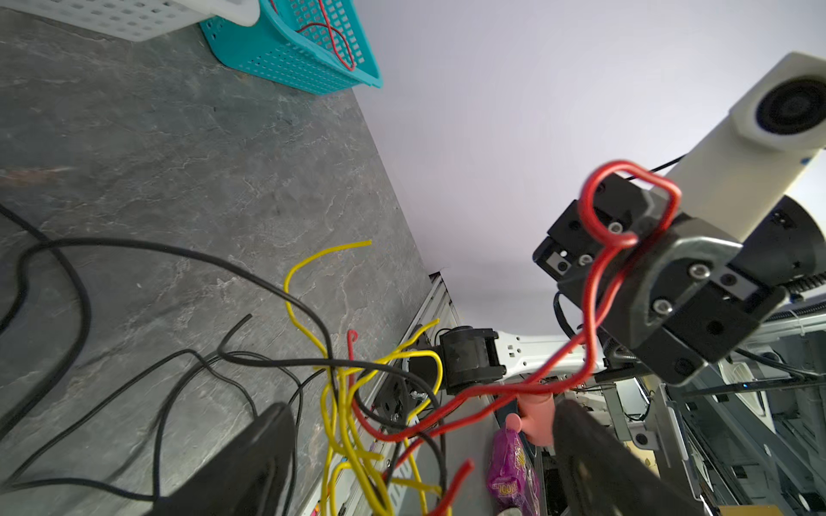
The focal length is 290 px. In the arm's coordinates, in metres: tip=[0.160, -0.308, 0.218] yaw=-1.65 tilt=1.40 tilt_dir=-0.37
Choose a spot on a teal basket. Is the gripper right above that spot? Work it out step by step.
Teal basket: pixel (268, 50)
Spot straight below the gripper: (109, 483)
Error right in the image: about -0.097 m (measured in the arm's xy plane; from this camera angle, the point appears right of the landing spot)
Error up in the image: about 0.332 m
Image right, in the arm's axes = (cos(yaw), sin(yaw)) = (cos(-1.65), sin(-1.65)) = (-0.079, -0.997)
Image up, in the arm's axes = (-sin(yaw), cos(yaw)) = (0.997, -0.079)
Move = error right * image right + error up * image up = -0.097 * (-0.079, -0.997) + 0.332 * (0.997, -0.079) = (0.339, 0.070) m
Goal = tip + move = (0.160, -0.308) + (0.339, 0.070) = (0.499, -0.238) m
Distance to move = sqrt(0.339^2 + 0.070^2) = 0.346 m
Lined up (within 0.02 m)? 0.346 >= 0.02, so no
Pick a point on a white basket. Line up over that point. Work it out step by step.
White basket: pixel (136, 20)
Spot straight below the gripper: (109, 483)
Error right in the image: about -0.157 m (measured in the arm's xy plane; from this camera angle, the point appears right of the landing spot)
Error up in the image: about 0.242 m
Image right, in the arm's axes = (cos(yaw), sin(yaw)) = (cos(-1.65), sin(-1.65)) = (-0.079, -0.997)
Image up, in the arm's axes = (-sin(yaw), cos(yaw)) = (0.997, -0.079)
Move = error right * image right + error up * image up = -0.157 * (-0.079, -0.997) + 0.242 * (0.997, -0.079) = (0.254, 0.137) m
Goal = tip + move = (0.160, -0.308) + (0.254, 0.137) = (0.414, -0.171) m
Distance to move = sqrt(0.254^2 + 0.137^2) = 0.289 m
Lined up to begin with (within 0.02 m)? 0.289 >= 0.02, so no
